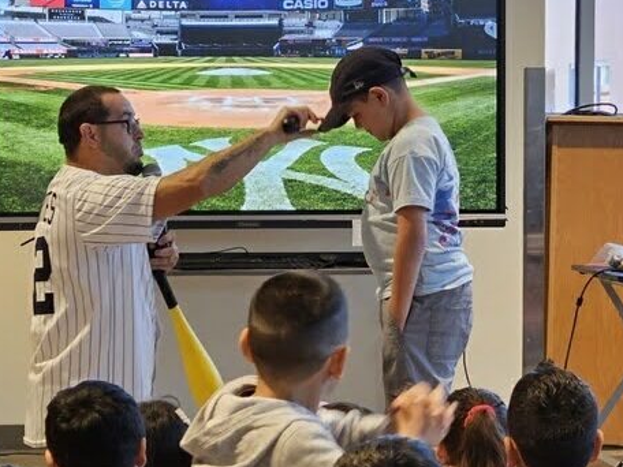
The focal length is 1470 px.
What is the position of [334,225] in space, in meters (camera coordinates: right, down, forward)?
(0.09, -0.03, 5.76)

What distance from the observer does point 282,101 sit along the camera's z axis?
5682mm

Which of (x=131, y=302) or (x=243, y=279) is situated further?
(x=243, y=279)

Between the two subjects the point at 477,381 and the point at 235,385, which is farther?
the point at 477,381

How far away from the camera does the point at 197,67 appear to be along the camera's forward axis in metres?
5.65

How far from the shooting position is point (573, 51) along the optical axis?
652 cm

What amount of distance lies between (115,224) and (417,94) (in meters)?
2.54

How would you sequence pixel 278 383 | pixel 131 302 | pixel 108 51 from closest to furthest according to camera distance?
pixel 278 383 → pixel 131 302 → pixel 108 51

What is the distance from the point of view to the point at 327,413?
7.33 ft

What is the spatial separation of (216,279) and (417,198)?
2349 millimetres

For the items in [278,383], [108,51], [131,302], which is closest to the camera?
[278,383]

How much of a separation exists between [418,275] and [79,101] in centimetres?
91

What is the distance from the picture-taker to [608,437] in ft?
19.2

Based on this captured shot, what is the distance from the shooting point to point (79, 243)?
337 cm

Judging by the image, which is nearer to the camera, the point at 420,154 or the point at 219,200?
the point at 420,154

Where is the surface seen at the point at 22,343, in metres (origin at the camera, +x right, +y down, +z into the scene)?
(-1.14, 0.43, 5.75)

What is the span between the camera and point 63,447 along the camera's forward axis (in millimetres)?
2369

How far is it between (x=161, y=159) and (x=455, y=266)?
7.24ft

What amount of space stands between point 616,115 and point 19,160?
2328 millimetres

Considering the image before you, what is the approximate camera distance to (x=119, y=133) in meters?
3.46

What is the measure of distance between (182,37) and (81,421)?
3.46 metres

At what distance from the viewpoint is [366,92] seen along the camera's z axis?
11.8ft

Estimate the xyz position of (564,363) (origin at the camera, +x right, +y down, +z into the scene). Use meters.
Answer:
(1.00, 0.52, 5.87)
